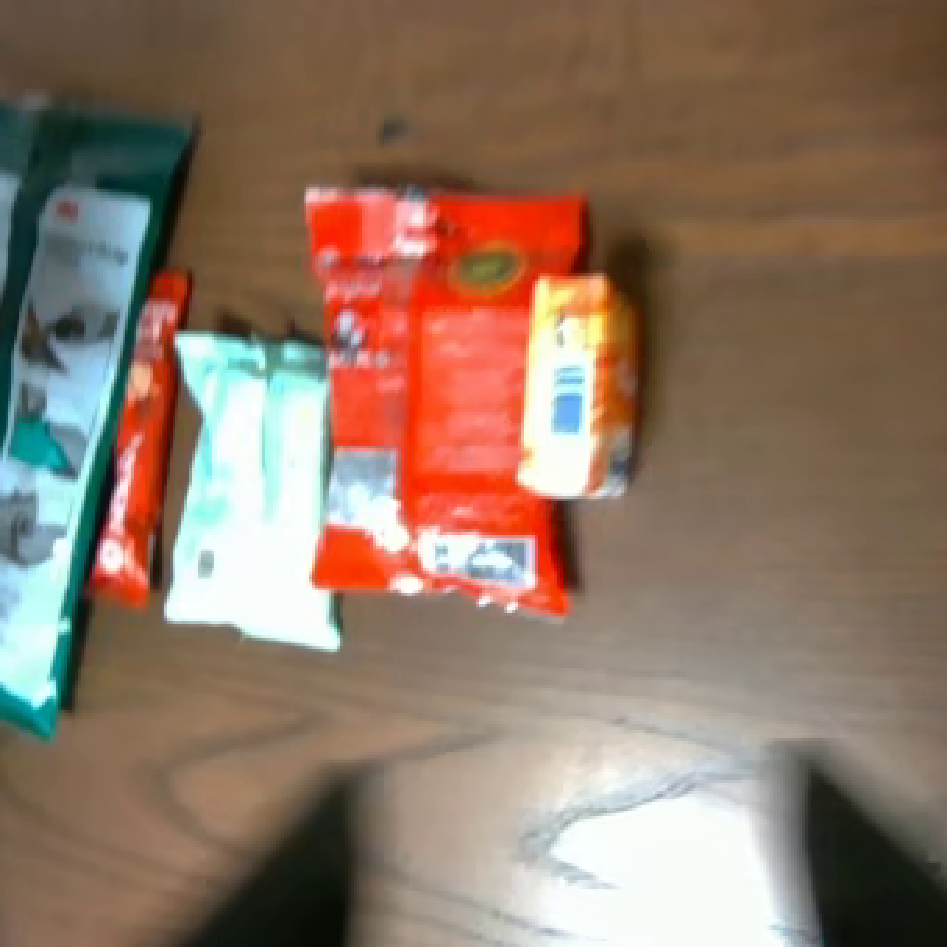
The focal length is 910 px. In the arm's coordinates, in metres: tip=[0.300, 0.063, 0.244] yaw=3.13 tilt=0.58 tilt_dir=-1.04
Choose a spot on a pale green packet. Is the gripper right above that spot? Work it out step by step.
Pale green packet: pixel (257, 380)
Spot straight below the gripper: (776, 630)
Gap right in the picture ≈ -0.206 m
Gap up in the picture ≈ 0.100 m
Picture right, in the arm's axes = (cos(yaw), sin(yaw)) = (cos(3.13), sin(3.13)) = (-1.000, 0.012)
Picture up, in the arm's axes = (-sin(yaw), cos(yaw)) = (-0.012, -1.000)
Move = gap right · picture right + gap up · picture up = -0.206 · (-1.000, 0.012) + 0.100 · (-0.012, -1.000) = (0.205, -0.102) m
Goal = tip + move = (0.300, 0.063) + (0.205, -0.102) = (0.505, -0.039) m
Length of the move = √(0.205² + (-0.102)²) = 0.229 m
Lined up (within 0.02 m)? 0.229 ≥ 0.02, so no
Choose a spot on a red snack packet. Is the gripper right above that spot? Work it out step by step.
Red snack packet: pixel (435, 260)
Spot straight below the gripper: (776, 630)
Gap right in the picture ≈ -0.125 m
Gap up in the picture ≈ 0.141 m
Picture right, in the arm's axes = (cos(yaw), sin(yaw)) = (cos(3.13), sin(3.13)) = (-1.000, 0.012)
Picture up, in the arm's axes = (-sin(yaw), cos(yaw)) = (-0.012, -1.000)
Move = gap right · picture right + gap up · picture up = -0.125 · (-1.000, 0.012) + 0.141 · (-0.012, -1.000) = (0.123, -0.142) m
Goal = tip + move = (0.300, 0.063) + (0.123, -0.142) = (0.423, -0.079) m
Length of the move = √(0.123² + (-0.142)²) = 0.188 m
Lined up (within 0.02 m)? 0.188 ≥ 0.02, so no
